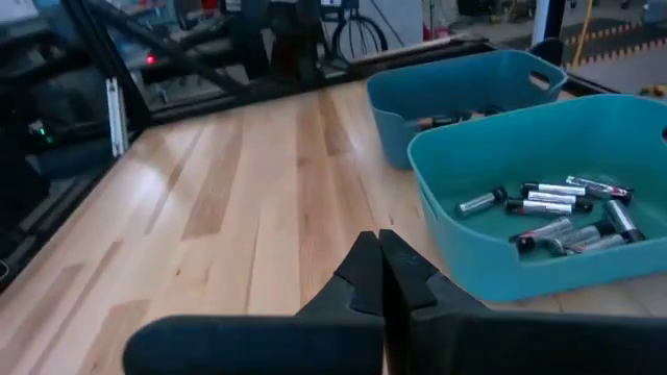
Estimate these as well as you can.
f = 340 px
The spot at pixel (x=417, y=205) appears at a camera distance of 34.5 centimetres.
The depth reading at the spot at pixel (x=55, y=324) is 30.0 centimetres.
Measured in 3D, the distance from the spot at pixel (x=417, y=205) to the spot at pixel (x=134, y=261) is 30.2 centimetres.
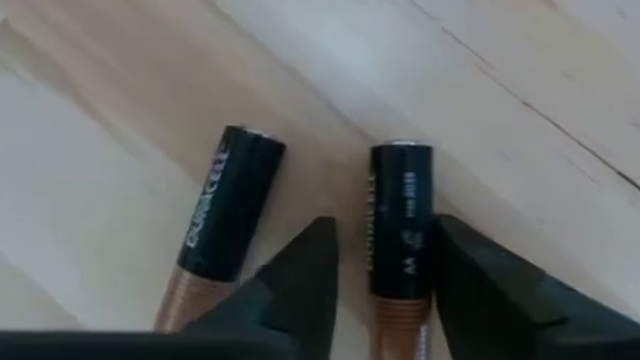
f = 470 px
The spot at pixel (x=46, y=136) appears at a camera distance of 9.9 centimetres.
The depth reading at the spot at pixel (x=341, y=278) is 9.6 centimetres.
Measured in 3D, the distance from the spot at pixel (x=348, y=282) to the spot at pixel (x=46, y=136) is 7.0 centimetres.
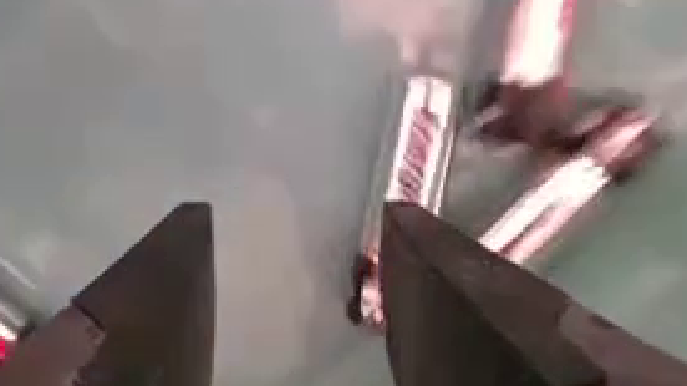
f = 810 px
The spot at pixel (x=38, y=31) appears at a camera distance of 13.8 centimetres.
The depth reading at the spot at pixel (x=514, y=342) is 7.4 centimetres.
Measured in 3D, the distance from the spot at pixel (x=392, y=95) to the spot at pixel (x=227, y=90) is 3.0 centimetres.
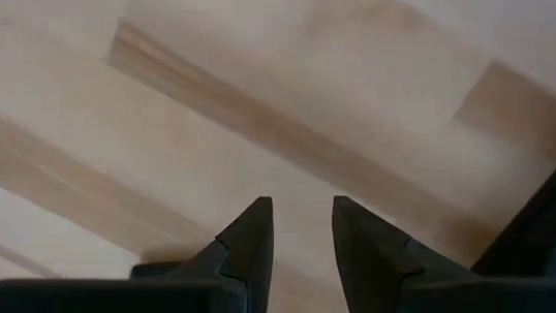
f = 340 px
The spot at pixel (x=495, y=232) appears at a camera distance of 17.5 centimetres.
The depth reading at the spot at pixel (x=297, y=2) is 14.7 centimetres.
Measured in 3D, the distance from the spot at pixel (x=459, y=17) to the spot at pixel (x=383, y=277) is 13.0 centimetres.
